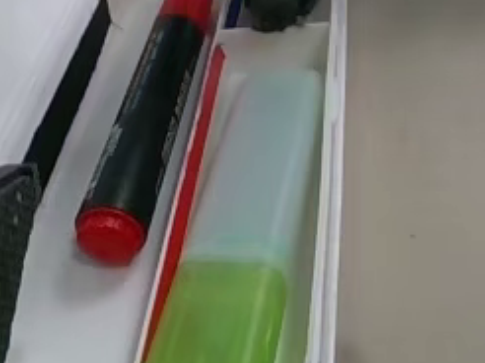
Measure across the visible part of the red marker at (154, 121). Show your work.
Physical size ~ 1.6 cm
Opposite edges: (121, 109), (176, 130)
Size in the image = sqrt((176 - 121)**2 + (130 - 109)**2) = 59 px
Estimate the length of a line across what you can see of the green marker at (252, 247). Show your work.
Physical size ~ 2.5 cm
Opposite edges: (192, 230), (294, 259)
Size in the image = sqrt((294 - 192)**2 + (259 - 230)**2) = 106 px
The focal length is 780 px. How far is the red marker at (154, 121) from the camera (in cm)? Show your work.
Depth = focal length * physical size / size in the image = 780 * 1.6 / 59 = 21.2 cm
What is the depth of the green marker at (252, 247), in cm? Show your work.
Depth = focal length * physical size / size in the image = 780 * 2.5 / 106 = 18.4 cm
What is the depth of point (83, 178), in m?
0.220
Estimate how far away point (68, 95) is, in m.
0.232
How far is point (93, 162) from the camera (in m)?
0.225
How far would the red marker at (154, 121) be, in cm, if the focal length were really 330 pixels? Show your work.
Depth = focal length * physical size / size in the image = 330 * 1.6 / 59 = 8.9 cm
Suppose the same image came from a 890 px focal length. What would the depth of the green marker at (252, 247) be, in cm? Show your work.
Depth = focal length * physical size / size in the image = 890 * 2.5 / 106 = 21.0 cm
